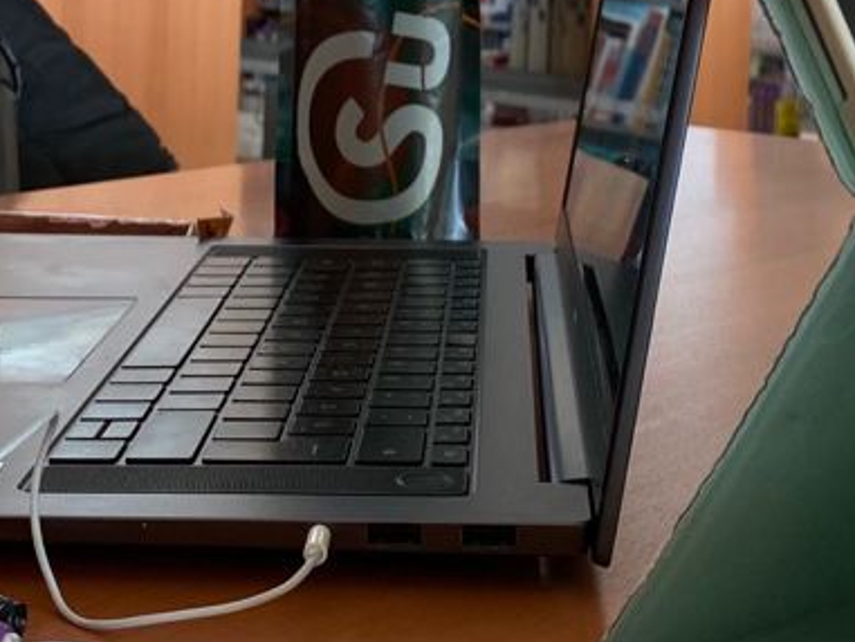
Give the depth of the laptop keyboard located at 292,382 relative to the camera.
69.2 cm
